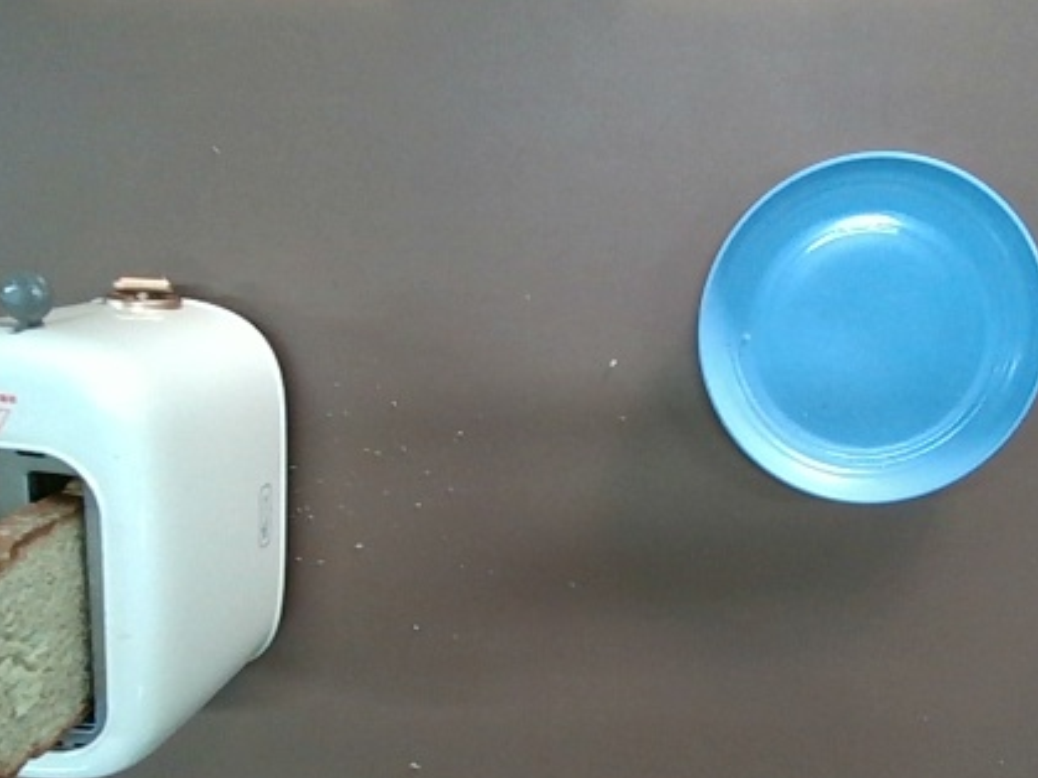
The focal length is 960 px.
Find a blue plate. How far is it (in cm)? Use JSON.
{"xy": [875, 338], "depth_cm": 56.0}
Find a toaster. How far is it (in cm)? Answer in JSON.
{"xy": [142, 392], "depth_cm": 43.4}
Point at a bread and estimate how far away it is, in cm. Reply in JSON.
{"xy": [3, 620], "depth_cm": 39.6}
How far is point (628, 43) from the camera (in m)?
0.53
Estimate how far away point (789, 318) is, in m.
0.56
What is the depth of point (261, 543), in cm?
55.8
